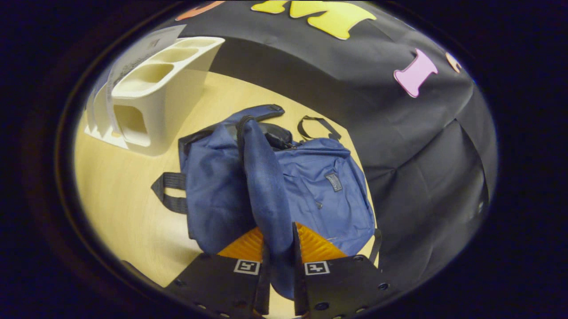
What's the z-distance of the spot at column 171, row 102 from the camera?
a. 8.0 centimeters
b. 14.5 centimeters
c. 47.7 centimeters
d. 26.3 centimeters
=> b
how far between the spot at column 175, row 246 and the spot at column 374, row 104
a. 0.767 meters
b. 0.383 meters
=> a
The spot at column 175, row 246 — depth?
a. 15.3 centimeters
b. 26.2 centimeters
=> a
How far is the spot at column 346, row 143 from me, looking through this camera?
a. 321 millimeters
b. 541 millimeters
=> b
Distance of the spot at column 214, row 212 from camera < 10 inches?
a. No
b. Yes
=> b
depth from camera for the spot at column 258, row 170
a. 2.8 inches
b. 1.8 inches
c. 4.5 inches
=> c
